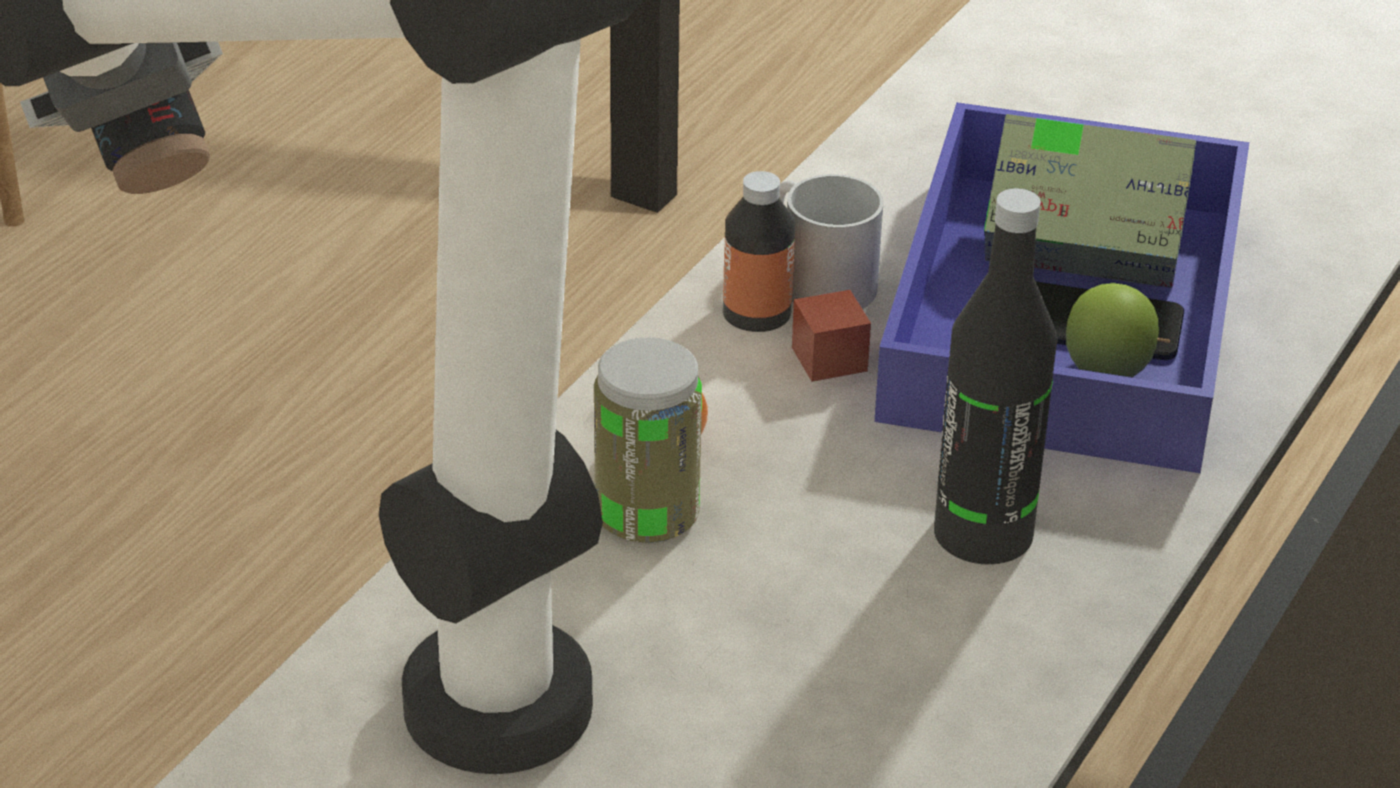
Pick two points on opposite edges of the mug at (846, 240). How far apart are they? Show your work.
Actual size ≈ 7.1 cm
Endpoints: (795, 237), (880, 243)
Apparent size = √((880 − 795)² + (243 − 237)²) = 85 px
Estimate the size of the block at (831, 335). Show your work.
Actual size ≈ 6.9 cm
Endpoints: (824, 294), (838, 376)
Apparent size = √((838 − 824)² + (376 − 294)²) = 83 px
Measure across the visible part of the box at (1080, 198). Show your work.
Actual size ≈ 16.2 cm
Endpoints: (993, 186), (1184, 214)
Apparent size = √((1184 − 993)² + (214 − 186)²) = 193 px
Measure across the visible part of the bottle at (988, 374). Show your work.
Actual size ≈ 7.4 cm
Endpoints: (948, 370), (1052, 382)
Apparent size = √((1052 − 948)² + (382 − 370)²) = 105 px
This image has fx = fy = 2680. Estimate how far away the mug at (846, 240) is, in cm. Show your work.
Distance = focal length × actual size / apparent size = 2680 × 7.1 / 85 = 223.9 cm
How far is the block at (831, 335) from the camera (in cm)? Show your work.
Distance = focal length × actual size / apparent size = 2680 × 6.9 / 83 = 222.8 cm
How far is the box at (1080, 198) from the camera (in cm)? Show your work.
Distance = focal length × actual size / apparent size = 2680 × 16.2 / 193 = 225.0 cm
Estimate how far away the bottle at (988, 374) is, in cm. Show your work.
Distance = focal length × actual size / apparent size = 2680 × 7.4 / 105 = 188.9 cm
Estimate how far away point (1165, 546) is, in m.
2.030
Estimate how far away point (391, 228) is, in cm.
379.9
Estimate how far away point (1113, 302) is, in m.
2.144
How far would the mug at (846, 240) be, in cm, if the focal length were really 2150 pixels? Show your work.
Distance = focal length × actual size / apparent size = 2150 × 7.1 / 85 = 179.6 cm
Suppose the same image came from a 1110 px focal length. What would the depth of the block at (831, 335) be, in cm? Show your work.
Distance = focal length × actual size / apparent size = 1110 × 6.9 / 83 = 92.3 cm
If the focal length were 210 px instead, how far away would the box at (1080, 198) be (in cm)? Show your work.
Distance = focal length × actual size / apparent size = 210 × 16.2 / 193 = 17.6 cm
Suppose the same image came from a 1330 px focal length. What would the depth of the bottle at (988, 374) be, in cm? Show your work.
Distance = focal length × actual size / apparent size = 1330 × 7.4 / 105 = 93.7 cm
